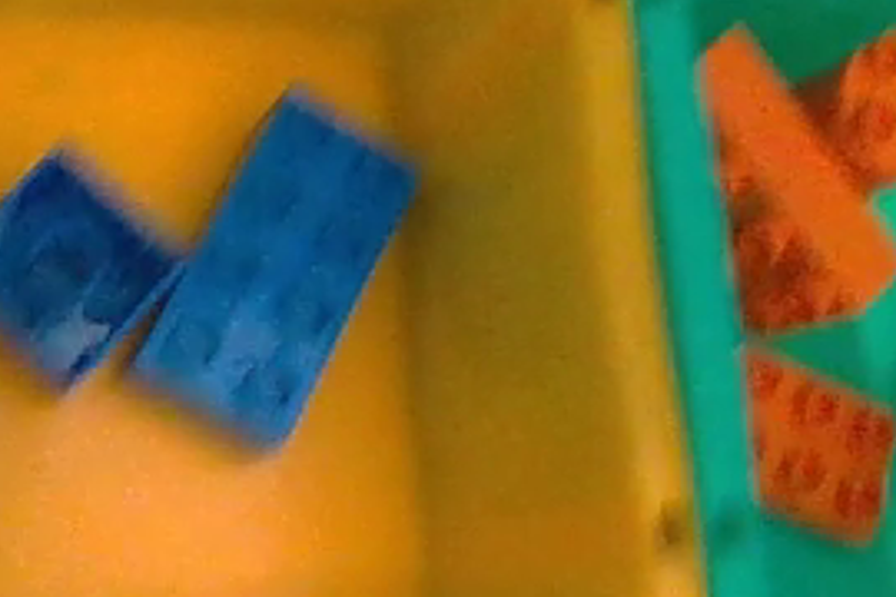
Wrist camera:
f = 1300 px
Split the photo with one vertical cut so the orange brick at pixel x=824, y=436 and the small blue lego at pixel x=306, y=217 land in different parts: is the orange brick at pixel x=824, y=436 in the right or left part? right
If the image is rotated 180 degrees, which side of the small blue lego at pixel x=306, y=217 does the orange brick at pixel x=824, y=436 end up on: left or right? left
